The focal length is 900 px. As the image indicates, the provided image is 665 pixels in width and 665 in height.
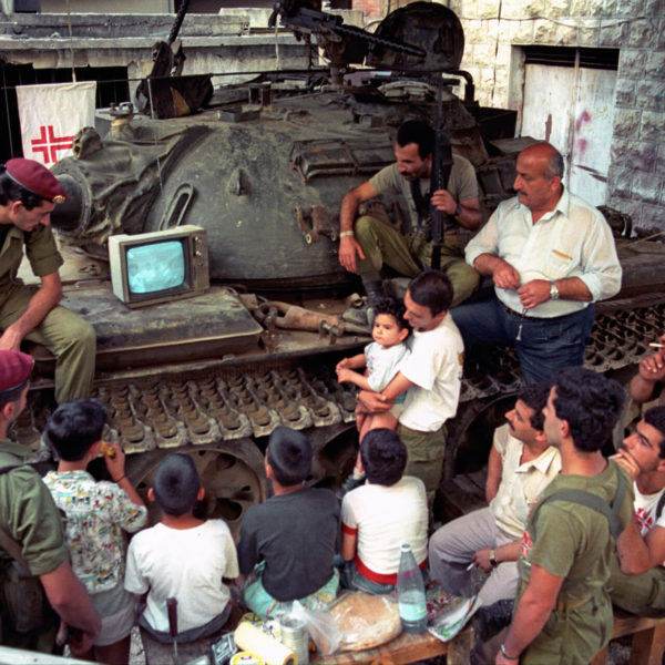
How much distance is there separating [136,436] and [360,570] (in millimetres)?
1568

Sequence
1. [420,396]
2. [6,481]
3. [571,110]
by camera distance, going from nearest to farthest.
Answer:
[6,481] < [420,396] < [571,110]

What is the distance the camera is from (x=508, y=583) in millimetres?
4500

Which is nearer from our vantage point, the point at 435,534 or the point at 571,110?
the point at 435,534

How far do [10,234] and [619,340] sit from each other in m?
4.36

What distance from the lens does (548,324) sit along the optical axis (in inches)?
218

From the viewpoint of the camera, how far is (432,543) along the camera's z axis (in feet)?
16.2

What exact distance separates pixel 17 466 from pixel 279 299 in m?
2.97

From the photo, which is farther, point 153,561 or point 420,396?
point 420,396

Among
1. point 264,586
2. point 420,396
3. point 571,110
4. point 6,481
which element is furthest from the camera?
point 571,110

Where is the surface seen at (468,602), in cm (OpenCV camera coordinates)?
(65, 130, 432)

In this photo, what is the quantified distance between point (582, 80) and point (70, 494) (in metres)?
10.9

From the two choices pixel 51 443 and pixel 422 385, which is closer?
pixel 51 443

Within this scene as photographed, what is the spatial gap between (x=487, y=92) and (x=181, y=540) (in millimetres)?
11788

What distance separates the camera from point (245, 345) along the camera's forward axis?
5508 mm

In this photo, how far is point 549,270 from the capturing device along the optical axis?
5430 millimetres

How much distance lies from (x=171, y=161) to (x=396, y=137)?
1.61 meters

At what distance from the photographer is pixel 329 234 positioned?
6066 mm

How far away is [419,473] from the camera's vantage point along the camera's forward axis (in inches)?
211

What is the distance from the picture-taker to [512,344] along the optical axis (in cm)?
596

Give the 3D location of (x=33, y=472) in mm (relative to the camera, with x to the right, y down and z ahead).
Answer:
(-1189, 558, 3568)

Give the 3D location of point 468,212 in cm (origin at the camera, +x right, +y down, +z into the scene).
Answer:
(91, -80, 599)

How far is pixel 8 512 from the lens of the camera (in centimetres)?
348
